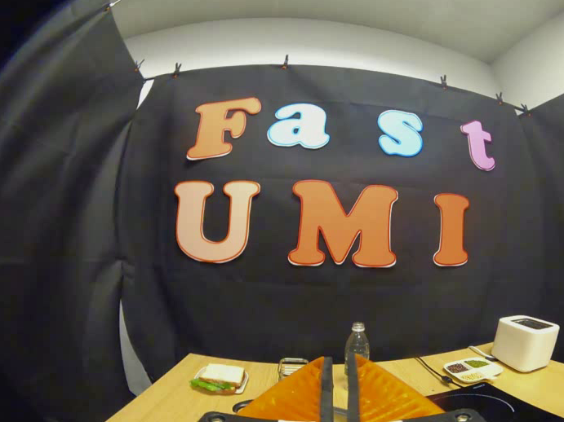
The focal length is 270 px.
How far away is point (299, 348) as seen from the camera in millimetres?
809

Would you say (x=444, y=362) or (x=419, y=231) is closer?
(x=444, y=362)

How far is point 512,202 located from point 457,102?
2.002ft

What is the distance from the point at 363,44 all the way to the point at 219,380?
1963 mm

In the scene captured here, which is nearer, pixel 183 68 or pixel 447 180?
pixel 447 180

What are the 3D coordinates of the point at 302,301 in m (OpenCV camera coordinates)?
(0.060, 0.349, 0.835)

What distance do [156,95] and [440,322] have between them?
165.5cm

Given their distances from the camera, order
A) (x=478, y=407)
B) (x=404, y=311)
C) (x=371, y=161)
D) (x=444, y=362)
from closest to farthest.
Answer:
(x=478, y=407) < (x=444, y=362) < (x=404, y=311) < (x=371, y=161)

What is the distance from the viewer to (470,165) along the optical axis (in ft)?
2.840

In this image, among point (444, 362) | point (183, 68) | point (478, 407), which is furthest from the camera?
point (183, 68)

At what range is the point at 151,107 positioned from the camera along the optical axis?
1.025 m

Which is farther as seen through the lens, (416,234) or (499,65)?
(499,65)

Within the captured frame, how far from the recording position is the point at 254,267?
86.9 cm

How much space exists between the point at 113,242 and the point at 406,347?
1.191 metres

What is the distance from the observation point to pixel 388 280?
2.674 ft

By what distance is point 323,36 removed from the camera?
1.278 meters

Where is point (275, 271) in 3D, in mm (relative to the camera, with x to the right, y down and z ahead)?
(-27, 231, 860)

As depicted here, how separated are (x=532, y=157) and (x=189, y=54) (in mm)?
2051

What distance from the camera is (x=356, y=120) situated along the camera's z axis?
3.134 ft

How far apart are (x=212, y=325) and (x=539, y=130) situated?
1888 millimetres

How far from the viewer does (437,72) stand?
132.4cm

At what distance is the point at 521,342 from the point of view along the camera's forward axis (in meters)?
0.403

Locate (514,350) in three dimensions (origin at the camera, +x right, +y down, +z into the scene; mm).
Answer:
(653, 466, 420)
